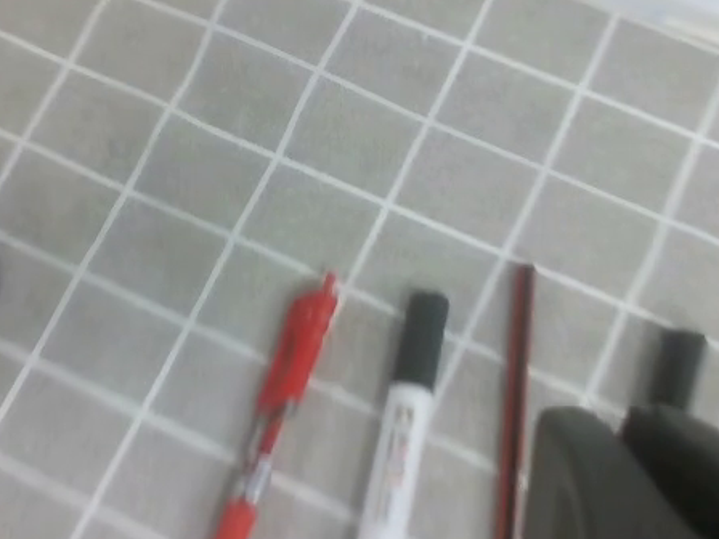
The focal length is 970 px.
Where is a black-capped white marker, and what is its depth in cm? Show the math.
Pixel: (390, 498)
Endpoints: (369, 479), (415, 488)
Size in the image = sqrt((415 - 369)^2 + (488 - 479)^2) = 47 px
True size ≈ 1.6 cm
Depth = focal length * true size / size in the image = 970 * 1.6 / 47 = 33.0 cm
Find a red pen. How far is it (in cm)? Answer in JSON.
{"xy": [264, 459], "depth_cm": 35.1}
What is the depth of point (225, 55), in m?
0.403
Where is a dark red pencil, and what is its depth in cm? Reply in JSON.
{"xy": [511, 469], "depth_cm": 35.1}
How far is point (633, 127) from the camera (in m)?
0.383
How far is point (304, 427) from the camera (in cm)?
36.0
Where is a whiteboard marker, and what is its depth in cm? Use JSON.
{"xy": [679, 364], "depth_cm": 34.6}
